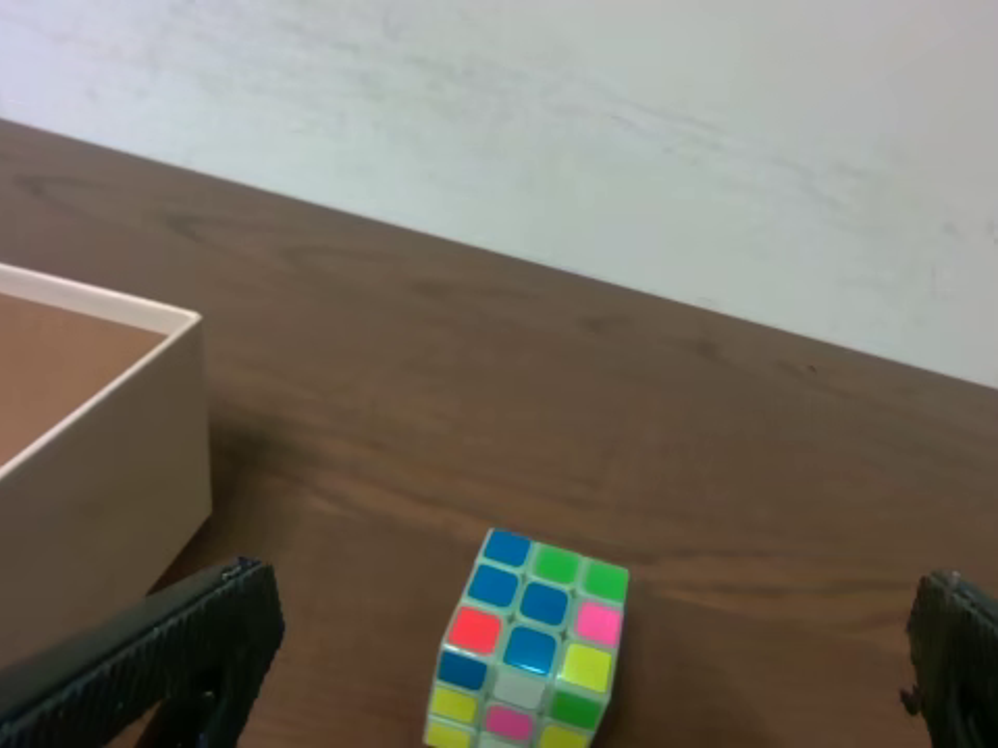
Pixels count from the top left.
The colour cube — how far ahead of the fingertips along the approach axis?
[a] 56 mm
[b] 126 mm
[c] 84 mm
[c]

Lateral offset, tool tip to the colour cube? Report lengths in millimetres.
20 mm to the left

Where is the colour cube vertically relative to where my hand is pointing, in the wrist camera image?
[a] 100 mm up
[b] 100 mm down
[b]

